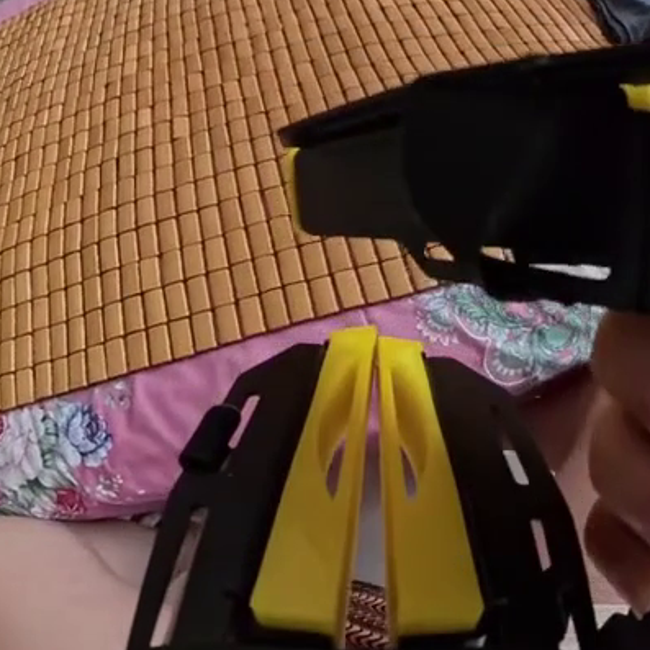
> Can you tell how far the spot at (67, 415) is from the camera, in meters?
Roughly 0.42 meters.
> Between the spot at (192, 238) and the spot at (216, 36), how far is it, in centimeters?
Roughly 34 centimeters.
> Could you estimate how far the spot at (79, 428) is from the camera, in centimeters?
Roughly 42 centimeters.
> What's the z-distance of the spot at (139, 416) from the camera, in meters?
Roughly 0.42 meters.
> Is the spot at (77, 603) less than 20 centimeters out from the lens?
Nope.
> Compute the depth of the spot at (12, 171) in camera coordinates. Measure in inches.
Roughly 21 inches.
